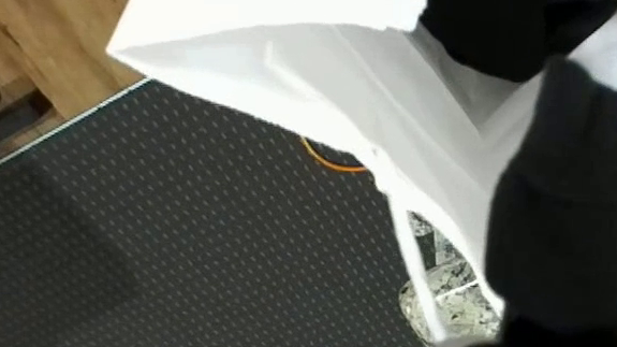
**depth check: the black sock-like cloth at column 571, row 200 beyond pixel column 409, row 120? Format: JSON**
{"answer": false}

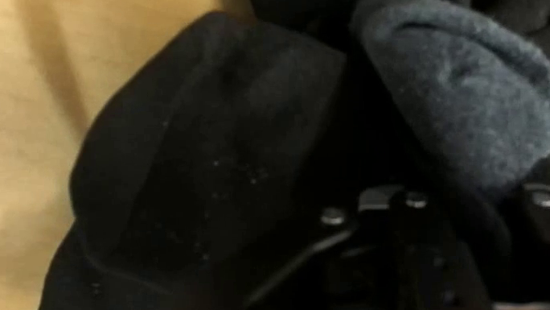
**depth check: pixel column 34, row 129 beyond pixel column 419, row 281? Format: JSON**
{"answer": true}

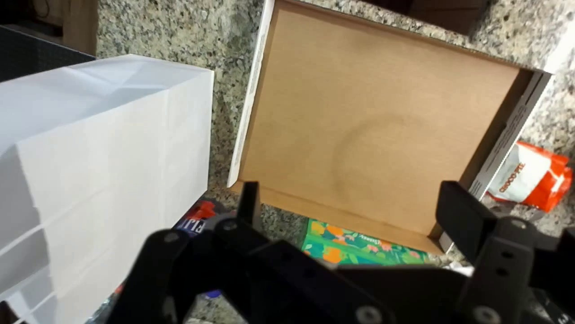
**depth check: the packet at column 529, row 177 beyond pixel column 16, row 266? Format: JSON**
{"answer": true}

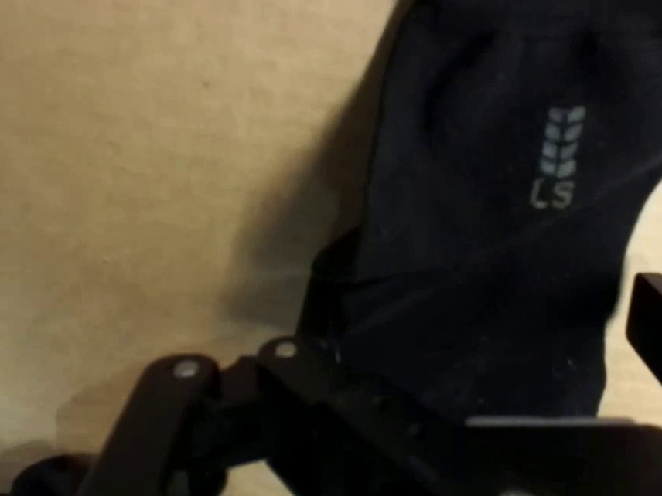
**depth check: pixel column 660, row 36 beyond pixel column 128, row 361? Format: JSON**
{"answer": false}

